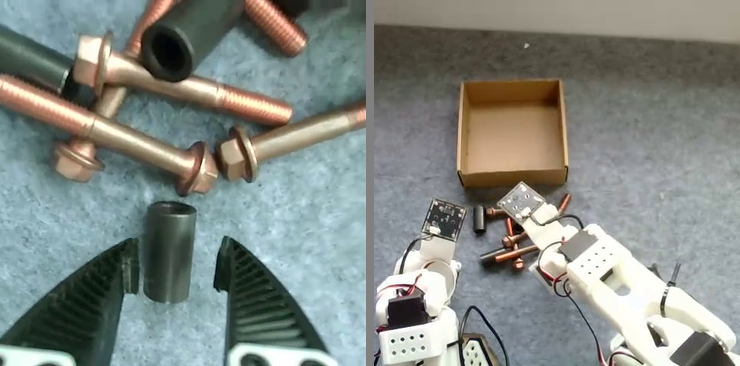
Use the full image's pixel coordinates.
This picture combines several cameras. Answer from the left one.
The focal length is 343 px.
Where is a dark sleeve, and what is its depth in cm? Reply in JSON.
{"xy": [170, 252], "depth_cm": 12.2}
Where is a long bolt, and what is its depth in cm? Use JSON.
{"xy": [102, 128], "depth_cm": 11.0}
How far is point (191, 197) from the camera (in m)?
0.13
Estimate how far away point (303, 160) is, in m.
0.13
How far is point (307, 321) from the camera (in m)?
0.09
